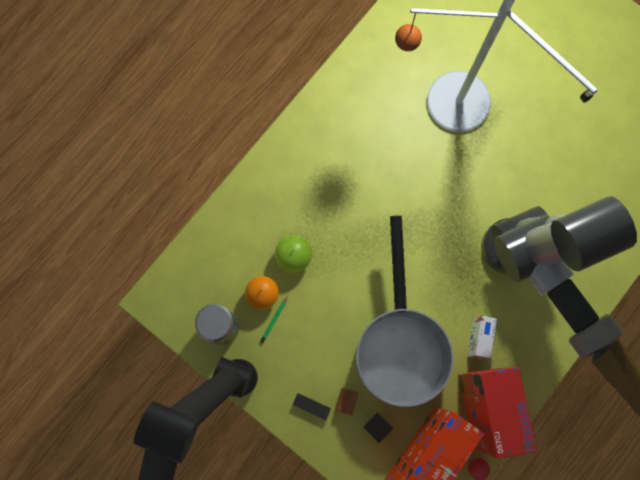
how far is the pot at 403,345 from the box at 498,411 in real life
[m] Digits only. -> 0.26
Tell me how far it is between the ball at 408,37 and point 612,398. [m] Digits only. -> 1.43
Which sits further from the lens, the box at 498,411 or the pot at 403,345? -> pot
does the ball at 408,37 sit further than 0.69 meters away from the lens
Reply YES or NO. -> YES.
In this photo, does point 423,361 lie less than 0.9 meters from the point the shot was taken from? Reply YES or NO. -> NO.
